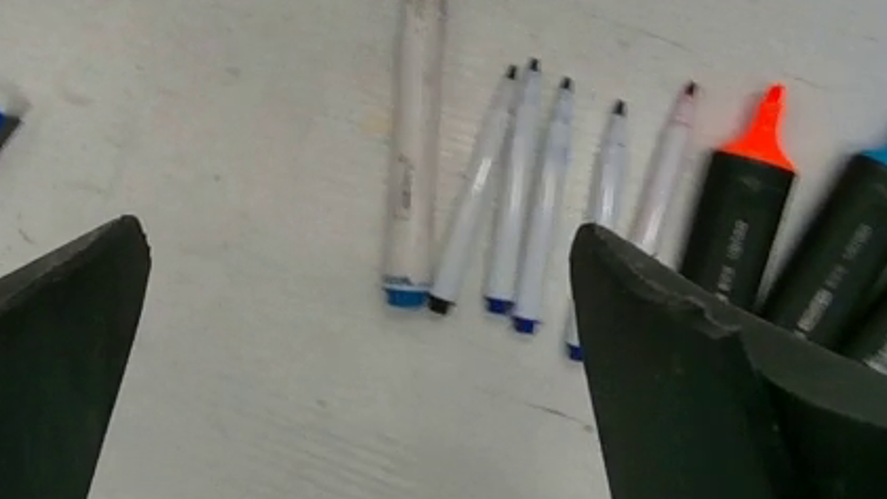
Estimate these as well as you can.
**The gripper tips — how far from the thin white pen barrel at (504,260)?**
Around 5.5 inches, I'd say.

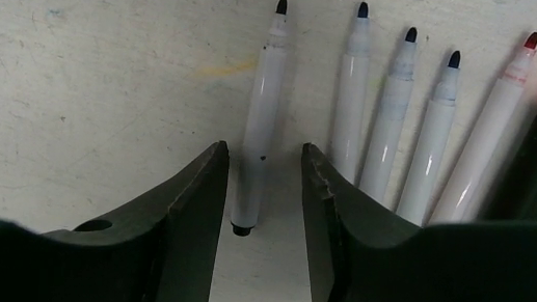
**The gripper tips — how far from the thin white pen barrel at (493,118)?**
Around 3.2 inches, I'd say.

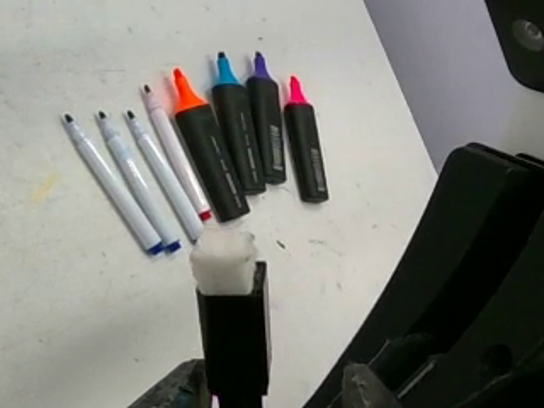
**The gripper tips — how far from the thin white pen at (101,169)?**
Around 9.8 inches, I'd say.

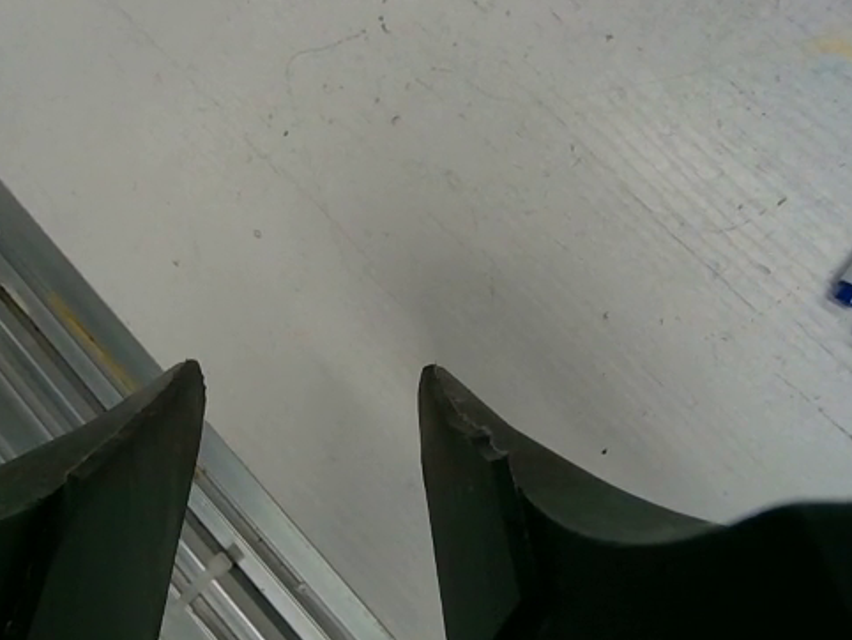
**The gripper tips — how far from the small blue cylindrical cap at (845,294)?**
Around 6.0 inches, I'd say.

